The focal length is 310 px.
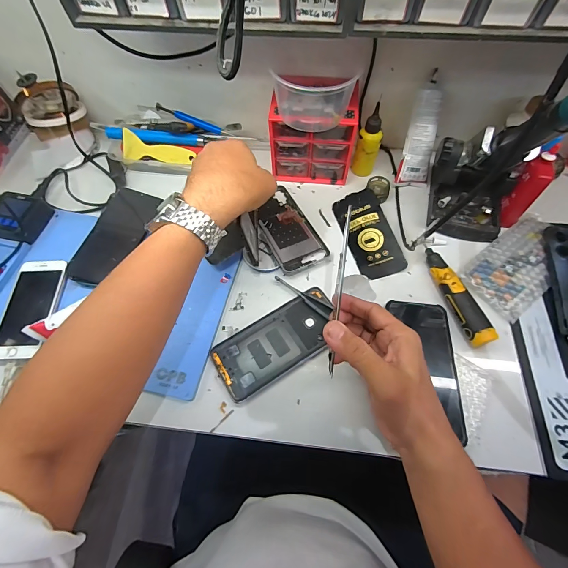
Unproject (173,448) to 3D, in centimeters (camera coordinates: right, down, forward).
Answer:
(-33.8, 50.1, 99.0)

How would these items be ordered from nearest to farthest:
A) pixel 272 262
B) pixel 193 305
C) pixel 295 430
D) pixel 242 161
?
1. pixel 242 161
2. pixel 295 430
3. pixel 193 305
4. pixel 272 262

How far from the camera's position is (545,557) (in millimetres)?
896

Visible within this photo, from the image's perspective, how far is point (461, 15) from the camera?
286mm

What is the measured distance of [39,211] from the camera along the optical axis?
1.544ft

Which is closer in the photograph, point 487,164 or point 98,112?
point 487,164

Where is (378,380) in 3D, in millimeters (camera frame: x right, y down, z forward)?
(73, 75, 246)

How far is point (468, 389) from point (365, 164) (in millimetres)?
360

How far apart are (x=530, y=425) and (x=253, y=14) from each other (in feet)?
1.75

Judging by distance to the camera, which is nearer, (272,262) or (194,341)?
(194,341)

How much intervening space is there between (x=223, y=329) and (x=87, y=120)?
0.45 m

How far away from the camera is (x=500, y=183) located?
1.446ft

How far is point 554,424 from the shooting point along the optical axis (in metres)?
0.36

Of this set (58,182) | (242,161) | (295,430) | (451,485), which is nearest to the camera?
(451,485)

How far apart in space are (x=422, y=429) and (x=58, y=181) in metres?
0.63

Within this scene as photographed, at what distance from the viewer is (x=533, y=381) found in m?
0.39

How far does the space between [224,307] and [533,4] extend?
447 mm

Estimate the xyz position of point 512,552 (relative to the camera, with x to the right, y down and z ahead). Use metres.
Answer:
(0.187, 0.218, 0.266)

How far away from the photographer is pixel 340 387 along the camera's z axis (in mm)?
384

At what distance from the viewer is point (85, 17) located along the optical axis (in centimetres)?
32.2

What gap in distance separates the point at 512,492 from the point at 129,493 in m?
1.01

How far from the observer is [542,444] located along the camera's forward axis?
0.36 metres
